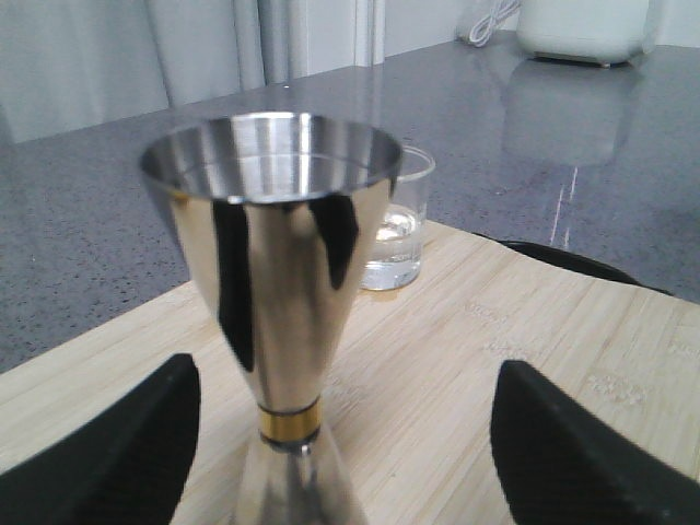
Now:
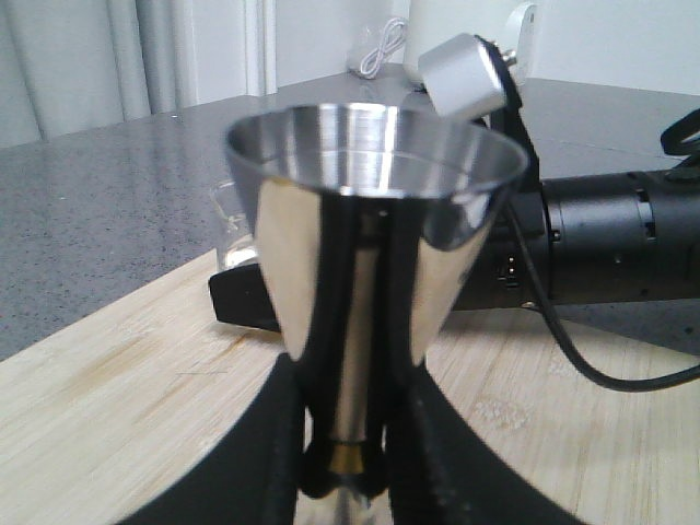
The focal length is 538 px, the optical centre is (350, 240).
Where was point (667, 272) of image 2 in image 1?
out of view
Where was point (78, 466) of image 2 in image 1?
[216, 394]
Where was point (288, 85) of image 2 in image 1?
[395, 55]
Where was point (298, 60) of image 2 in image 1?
[406, 30]
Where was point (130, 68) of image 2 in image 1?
[248, 40]
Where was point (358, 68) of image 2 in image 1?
[467, 36]
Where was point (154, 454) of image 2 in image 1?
hidden
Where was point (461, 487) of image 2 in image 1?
on the gripper
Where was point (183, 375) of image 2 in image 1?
hidden
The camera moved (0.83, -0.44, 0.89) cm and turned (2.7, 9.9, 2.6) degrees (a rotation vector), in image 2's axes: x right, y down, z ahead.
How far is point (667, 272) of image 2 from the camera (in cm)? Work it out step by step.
Match in image 1: out of view, so can't triangulate
Depth ≈ 21.2 cm
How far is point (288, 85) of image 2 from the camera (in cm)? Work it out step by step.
Match in image 1: (395, 55)
Lens distortion: small
With the camera's turn undone = (395, 55) rotated by (-2.7, -9.9, -2.6) degrees = (294, 83)
Parallax in x = 294 - 288 = 6 px, too small to triangulate
Depth ≈ 94.7 cm
